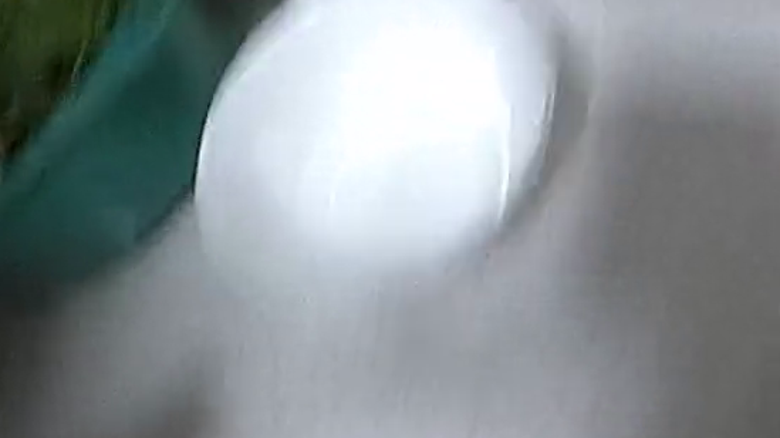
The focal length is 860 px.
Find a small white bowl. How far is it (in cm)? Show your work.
Location: (375, 131)
Endpoints: (213, 103), (546, 142)
Apparent size = √((546 - 213)² + (142 - 103)²) = 335 px
Actual size ≈ 10.6 cm
Depth = focal length × actual size / apparent size = 860 × 10.6 / 335 = 27.2 cm
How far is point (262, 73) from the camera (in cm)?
27.4
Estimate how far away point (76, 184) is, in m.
0.311
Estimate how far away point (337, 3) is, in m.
0.267
